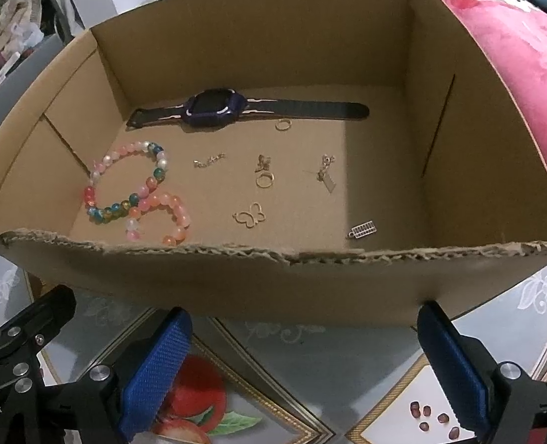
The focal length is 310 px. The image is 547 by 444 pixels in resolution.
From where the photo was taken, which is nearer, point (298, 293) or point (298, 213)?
point (298, 293)

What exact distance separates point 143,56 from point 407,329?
32.3 centimetres

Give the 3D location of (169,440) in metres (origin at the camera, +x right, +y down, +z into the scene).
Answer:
(-0.067, 0.131, 0.144)

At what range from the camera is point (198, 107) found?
26.3 centimetres

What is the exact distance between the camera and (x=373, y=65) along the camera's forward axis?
0.778 feet

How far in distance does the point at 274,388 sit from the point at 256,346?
0.026m

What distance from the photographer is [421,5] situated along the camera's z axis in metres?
0.157

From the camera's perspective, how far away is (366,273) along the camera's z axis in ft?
0.248

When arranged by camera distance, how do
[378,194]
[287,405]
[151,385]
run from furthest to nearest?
[378,194], [287,405], [151,385]

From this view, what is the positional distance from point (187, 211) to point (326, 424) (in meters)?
0.171

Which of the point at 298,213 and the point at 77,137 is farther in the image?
the point at 77,137

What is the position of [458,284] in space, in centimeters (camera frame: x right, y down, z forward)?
(5.6, 1.9, 8.1)

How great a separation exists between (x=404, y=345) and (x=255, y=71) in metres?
0.256

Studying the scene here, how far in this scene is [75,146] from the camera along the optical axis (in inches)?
9.45

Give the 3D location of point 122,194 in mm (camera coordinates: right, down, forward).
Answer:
(-133, -24, 246)

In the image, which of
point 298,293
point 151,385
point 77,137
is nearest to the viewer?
point 151,385

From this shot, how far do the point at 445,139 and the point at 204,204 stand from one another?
0.554 feet

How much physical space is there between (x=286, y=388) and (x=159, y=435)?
0.288 feet

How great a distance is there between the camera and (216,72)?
0.879ft

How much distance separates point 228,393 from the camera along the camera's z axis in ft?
0.505

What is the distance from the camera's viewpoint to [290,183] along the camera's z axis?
0.718ft

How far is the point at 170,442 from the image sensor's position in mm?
144

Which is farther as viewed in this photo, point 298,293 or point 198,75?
point 198,75
